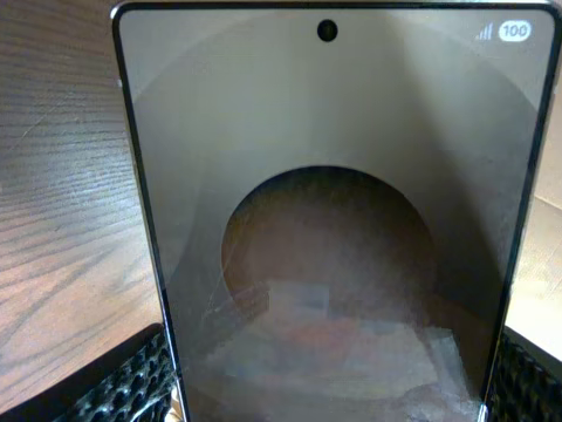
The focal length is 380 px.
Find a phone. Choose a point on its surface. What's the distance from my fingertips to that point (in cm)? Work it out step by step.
Where the fingertips would meet: at (327, 346), depth ≈ 9.5 cm
Phone: at (337, 121), depth ≈ 6.6 cm
Forward = object depth - fingertip depth = 6.6 - 9.5 = -2.9 cm
Right of the fingertips ≈ 0.2 cm
Down from the fingertips ≈ -4.9 cm
Straight-line distance = sqrt(forward^2 + right^2 + down^2) = sqrt((-2.9)^2 + 0.2^2 + (-4.9)^2) = 5.7 cm
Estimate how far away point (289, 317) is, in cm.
8.4
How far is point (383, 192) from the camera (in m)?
0.071
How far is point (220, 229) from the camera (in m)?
0.076
